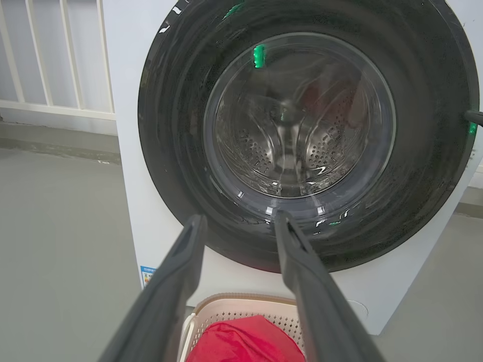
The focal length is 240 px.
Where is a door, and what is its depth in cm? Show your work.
Pixel: (167, 125)
Edges: (140, 136), (474, 136)
Apparent span = 474 - 140 = 334 px
Actual span ≈ 45.7 cm
Depth = focal length · actual span / apparent span = 240 · 45.7 / 334 = 32.8 cm
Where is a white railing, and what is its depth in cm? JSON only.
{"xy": [37, 50], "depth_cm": 108.1}
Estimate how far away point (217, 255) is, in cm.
48.9
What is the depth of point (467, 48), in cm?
26.4
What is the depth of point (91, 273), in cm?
64.9
